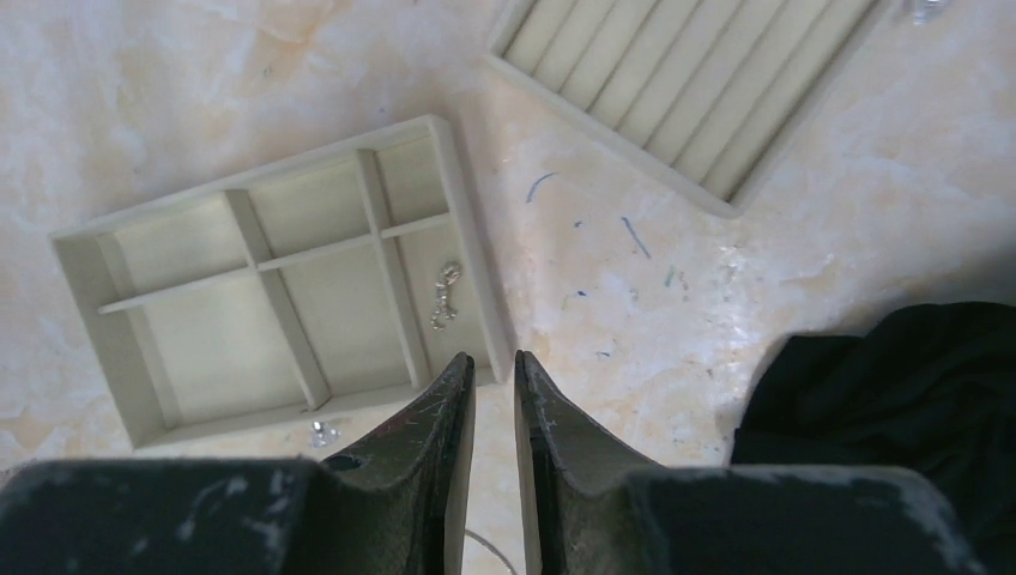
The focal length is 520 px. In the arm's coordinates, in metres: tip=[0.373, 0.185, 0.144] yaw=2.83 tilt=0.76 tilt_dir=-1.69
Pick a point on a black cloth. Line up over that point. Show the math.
Black cloth: pixel (897, 395)
Where the gripper would land: (541, 300)
Error right in the picture ≈ 0.153 m
Error up in the picture ≈ -0.029 m
Picture right, in the arm's axes = (cos(yaw), sin(yaw)) = (cos(2.83), sin(2.83)) = (-0.952, 0.307)
Picture up, in the arm's axes = (-sin(yaw), cos(yaw)) = (-0.307, -0.952)
Move = error right × picture right + error up × picture up = 0.153 × (-0.952, 0.307) + (-0.029) × (-0.307, -0.952) = (-0.137, 0.075) m
Target = tip + move = (0.373, 0.185) + (-0.137, 0.075) = (0.236, 0.260) m
Length of the move = √((-0.137)² + 0.075²) = 0.156 m
Lined up before the move (within 0.02 m)? 0.156 ≥ 0.02, so no
